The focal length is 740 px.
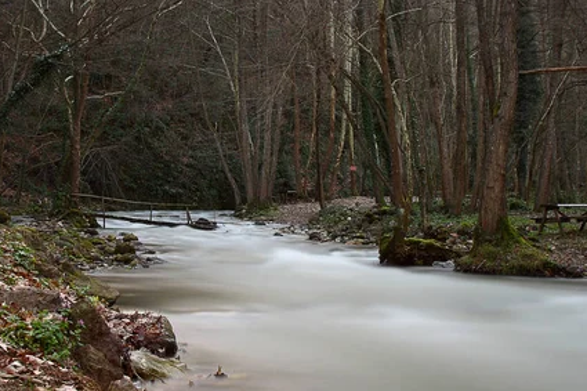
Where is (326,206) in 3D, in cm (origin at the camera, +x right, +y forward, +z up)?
(135, 3029, -45)

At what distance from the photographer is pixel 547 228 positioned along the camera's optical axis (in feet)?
66.8

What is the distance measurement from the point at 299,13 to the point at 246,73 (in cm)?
1206

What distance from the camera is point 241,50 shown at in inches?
1202

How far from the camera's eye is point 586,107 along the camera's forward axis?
1506 inches

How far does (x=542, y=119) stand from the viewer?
807 inches

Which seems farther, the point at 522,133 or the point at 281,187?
the point at 281,187

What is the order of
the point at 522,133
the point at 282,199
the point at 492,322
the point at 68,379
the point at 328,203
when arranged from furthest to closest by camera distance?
the point at 282,199 → the point at 328,203 → the point at 522,133 → the point at 492,322 → the point at 68,379

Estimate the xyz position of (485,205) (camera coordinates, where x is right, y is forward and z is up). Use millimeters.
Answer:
(3753, 14566, -188)

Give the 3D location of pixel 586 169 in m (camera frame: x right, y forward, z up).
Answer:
(15.70, 39.99, 1.41)

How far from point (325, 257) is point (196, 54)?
62.7 feet

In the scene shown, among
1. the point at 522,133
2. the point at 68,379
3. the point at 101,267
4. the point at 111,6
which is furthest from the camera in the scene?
the point at 522,133

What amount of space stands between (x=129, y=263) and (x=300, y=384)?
30.6ft

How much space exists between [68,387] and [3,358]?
0.56 meters

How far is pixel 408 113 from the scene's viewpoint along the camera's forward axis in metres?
23.5

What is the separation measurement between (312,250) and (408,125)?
7352mm

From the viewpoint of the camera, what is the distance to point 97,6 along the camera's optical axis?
2051cm

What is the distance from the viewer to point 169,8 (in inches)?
881

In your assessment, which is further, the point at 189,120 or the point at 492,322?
the point at 189,120

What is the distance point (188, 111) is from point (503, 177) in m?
26.0

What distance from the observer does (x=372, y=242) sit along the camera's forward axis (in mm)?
21078

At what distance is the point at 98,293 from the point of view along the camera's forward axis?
33.8 feet

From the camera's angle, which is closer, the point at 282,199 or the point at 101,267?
the point at 101,267
